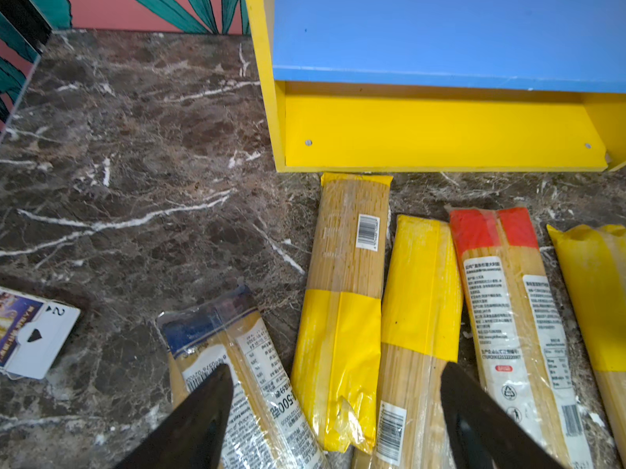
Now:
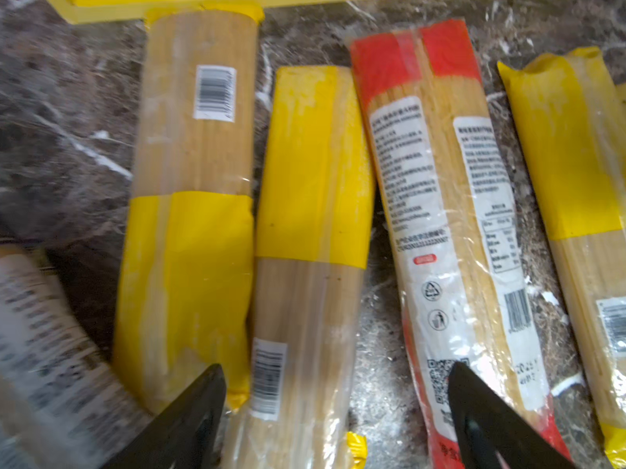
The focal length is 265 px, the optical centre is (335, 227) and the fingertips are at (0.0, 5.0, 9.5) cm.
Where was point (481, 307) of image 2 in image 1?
[545, 411]
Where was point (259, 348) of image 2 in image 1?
[385, 409]
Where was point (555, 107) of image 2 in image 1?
[593, 266]
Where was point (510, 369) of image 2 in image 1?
[568, 464]
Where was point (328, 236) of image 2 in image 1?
[435, 338]
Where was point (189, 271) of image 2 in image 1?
[347, 345]
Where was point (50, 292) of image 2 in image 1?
[273, 344]
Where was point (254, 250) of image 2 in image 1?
[381, 337]
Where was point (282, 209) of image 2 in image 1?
[403, 314]
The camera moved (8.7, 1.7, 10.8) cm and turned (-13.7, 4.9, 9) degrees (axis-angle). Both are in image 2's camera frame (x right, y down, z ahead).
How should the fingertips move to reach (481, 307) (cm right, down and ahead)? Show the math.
Same point in image 1: (545, 411)
Lens distortion: small, but non-square pixels can throw off triangulation
Estimated depth ≈ 14.7 cm
Right of the camera ≈ 8.1 cm
Down from the camera ≈ 4.2 cm
Offset = (right, down, depth) − fingertips = (8.1, 4.2, 14.7) − (0.0, 5.0, 9.5) = (8.1, -0.8, 5.2) cm
Between the fingers? no
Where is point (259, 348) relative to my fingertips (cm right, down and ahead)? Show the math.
Same point in image 1: (385, 409)
Lens distortion: small
With the camera's turn undone = (385, 409) rotated by (13.7, -4.9, -9) degrees = (377, 319)
Disparity in x = 377 − 259 = 118 px
Pixels from centre = 377 − 335 = 42 px
Depth = (focal length × move right − pixels from centre × move ahead) ÷ disparity = (265 × 8.7 − 42 × 10.8) ÷ 118 = (2305.5 − 453.6) ÷ 118 = 1851.9 ÷ 118 = 15.7 cm
Right of the camera ≈ -4.6 cm
Down from the camera ≈ 6.8 cm
Offset = (right, down, depth) − fingertips = (-4.6, 6.8, 15.7) − (0.0, 5.0, 9.5) = (-4.6, 1.8, 6.2) cm
Between the fingers? no
